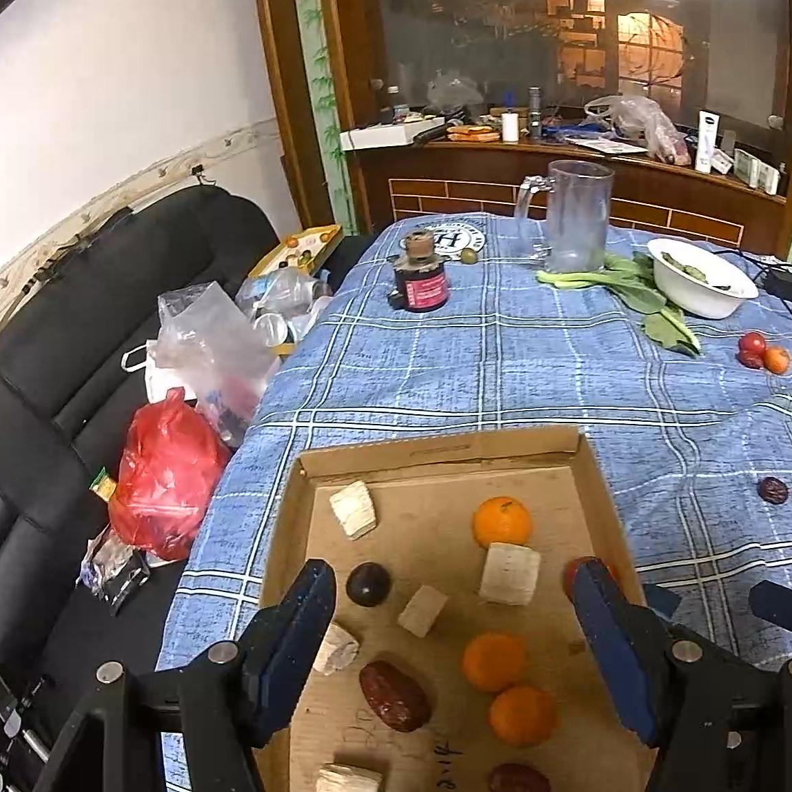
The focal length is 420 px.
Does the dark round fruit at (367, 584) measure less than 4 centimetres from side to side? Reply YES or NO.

YES

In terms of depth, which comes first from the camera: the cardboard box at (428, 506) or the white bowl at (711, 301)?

cardboard box

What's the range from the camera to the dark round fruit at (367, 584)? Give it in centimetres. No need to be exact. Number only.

23

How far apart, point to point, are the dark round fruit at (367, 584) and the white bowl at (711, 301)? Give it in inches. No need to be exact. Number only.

18

